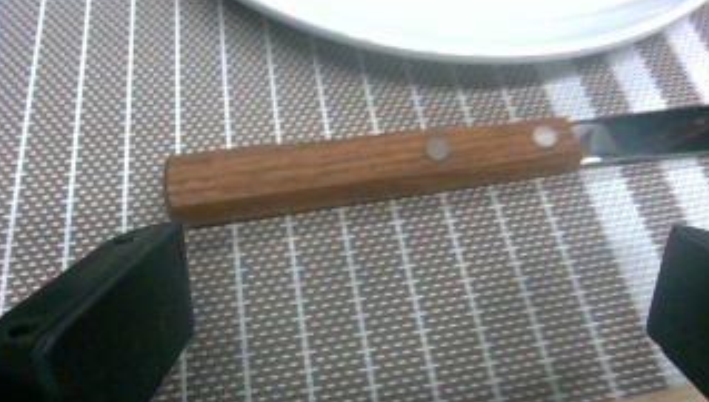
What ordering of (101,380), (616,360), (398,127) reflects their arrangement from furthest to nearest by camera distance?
1. (398,127)
2. (616,360)
3. (101,380)

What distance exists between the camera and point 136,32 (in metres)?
0.14

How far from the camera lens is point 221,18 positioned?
0.15 meters

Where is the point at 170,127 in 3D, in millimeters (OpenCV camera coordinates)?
(-48, -19, 130)

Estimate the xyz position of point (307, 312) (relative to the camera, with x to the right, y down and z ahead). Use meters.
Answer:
(-0.010, 0.025, 0.107)

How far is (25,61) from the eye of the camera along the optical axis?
140mm

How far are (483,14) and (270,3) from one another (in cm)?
6.4

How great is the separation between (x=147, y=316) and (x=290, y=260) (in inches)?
1.65

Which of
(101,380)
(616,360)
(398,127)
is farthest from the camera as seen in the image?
(398,127)

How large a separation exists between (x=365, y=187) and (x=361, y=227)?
0.01m

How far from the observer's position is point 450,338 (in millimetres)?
104

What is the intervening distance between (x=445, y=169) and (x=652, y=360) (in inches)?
2.47

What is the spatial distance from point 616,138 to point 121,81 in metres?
0.14

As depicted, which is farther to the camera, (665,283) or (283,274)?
(283,274)

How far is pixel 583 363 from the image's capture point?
0.334 feet

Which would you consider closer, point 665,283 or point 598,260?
point 665,283

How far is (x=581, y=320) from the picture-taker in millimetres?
106

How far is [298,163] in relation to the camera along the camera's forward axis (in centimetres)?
11.1

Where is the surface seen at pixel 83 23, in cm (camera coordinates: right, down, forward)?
(-7.9, -5.2, 14.7)

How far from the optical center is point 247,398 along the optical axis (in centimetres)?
9.8

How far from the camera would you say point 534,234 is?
0.381ft

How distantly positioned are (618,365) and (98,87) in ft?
0.49

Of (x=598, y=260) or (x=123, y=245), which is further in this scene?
(x=598, y=260)
